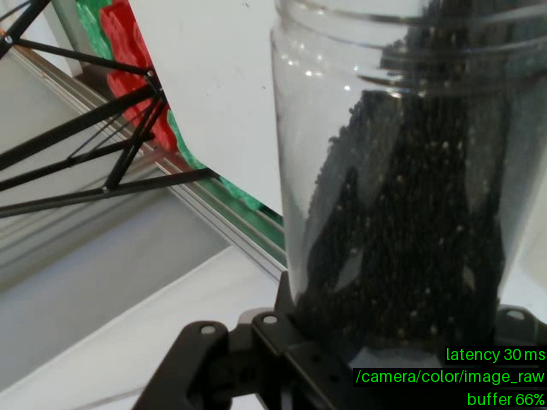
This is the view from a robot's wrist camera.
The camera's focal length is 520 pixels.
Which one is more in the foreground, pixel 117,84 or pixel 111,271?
pixel 111,271
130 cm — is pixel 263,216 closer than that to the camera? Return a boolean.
true
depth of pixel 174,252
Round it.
92 cm
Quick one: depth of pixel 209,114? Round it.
60 cm
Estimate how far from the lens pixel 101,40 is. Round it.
100 cm
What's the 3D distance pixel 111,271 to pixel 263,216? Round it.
30 cm
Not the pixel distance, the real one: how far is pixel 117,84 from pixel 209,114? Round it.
56 cm
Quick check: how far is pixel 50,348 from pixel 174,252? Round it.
25 cm
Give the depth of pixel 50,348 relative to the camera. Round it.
80 cm
